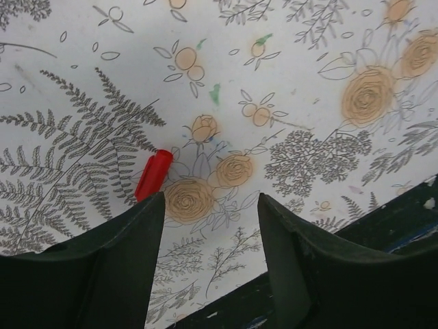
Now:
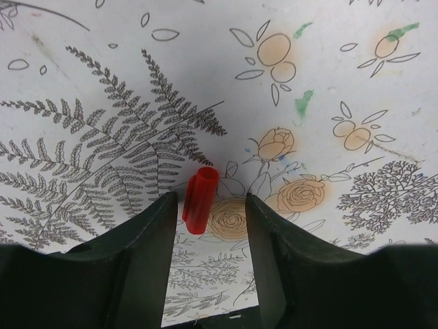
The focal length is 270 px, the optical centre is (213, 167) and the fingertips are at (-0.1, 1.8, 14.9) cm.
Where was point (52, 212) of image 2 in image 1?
[29, 217]
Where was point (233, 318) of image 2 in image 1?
[211, 317]
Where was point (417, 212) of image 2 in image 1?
[327, 173]
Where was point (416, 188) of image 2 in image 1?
[317, 151]
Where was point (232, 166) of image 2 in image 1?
[175, 150]
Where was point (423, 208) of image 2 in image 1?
[329, 168]
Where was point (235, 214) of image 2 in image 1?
[186, 196]
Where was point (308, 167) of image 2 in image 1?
[233, 144]
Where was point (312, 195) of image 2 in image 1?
[243, 168]
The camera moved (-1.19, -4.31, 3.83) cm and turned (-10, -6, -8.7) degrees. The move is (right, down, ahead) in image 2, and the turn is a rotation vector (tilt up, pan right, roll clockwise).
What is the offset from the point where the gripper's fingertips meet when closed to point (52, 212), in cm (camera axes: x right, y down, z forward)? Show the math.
Same point in image 1: (29, 217)
Lens distortion: small
With the camera's turn undone = (29, 217) rotated by (10, 6, 8.7) degrees = (67, 144)
Parallax in y = 144 - 212 = -68 px
Pixels from centre = 144 - 167 = -23 px
Depth = (focal length · move down - pixels from centre · move ahead) / parallax = (270 · (-4.31) - (-23) · 3.83) / (-68) = (-1163.7 - (-88.09)) / (-68) = -1075.61 / (-68) = 15.8 cm
Right of the camera ≈ -9.6 cm
Down from the camera ≈ 2.7 cm
Offset = (right, down, depth) - fingertips = (-9.6, 2.7, 15.8) - (-0.1, 1.8, 14.9) = (-9.5, 0.9, 0.9) cm
Between the fingers? no
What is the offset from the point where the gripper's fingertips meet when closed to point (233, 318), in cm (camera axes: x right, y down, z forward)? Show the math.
Same point in image 1: (211, 317)
Lens distortion: small
With the camera's turn undone = (211, 317) rotated by (10, 6, 8.7) degrees = (221, 261)
Parallax in y = 261 - 318 = -57 px
Pixels from centre = 261 - 167 = 94 px
Depth = (focal length · move down - pixels from centre · move ahead) / parallax = (270 · (-4.31) - 94 · 3.83) / (-57) = (-1163.7 - 360.02) / (-57) = -1523.72 / (-57) = 26.7 cm
Right of the camera ≈ 2.0 cm
Down from the camera ≈ 15.1 cm
Offset = (right, down, depth) - fingertips = (2.0, 15.1, 26.7) - (-0.1, 1.8, 14.9) = (2.1, 13.3, 11.8) cm
Between the fingers? no
